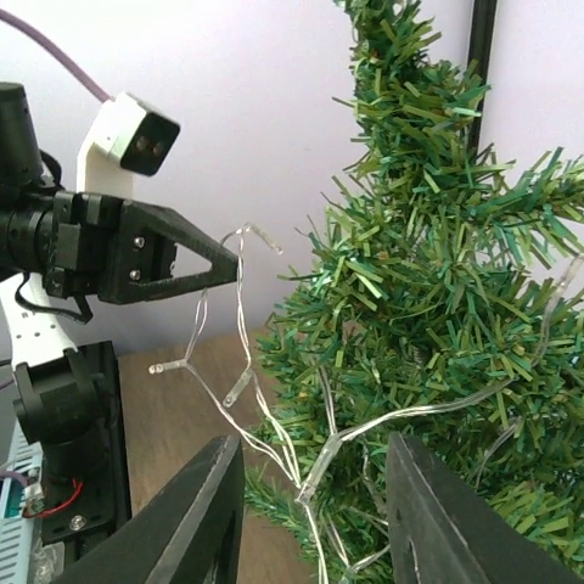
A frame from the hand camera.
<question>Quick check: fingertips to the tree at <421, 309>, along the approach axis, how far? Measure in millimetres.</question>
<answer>86 millimetres or so.</answer>
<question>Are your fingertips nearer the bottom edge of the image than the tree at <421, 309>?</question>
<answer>Yes.</answer>
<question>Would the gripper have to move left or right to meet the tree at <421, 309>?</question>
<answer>Hmm, right.</answer>
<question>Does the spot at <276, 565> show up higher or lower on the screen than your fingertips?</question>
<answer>In the image, the spot at <276, 565> appears lower than the fingertips.</answer>
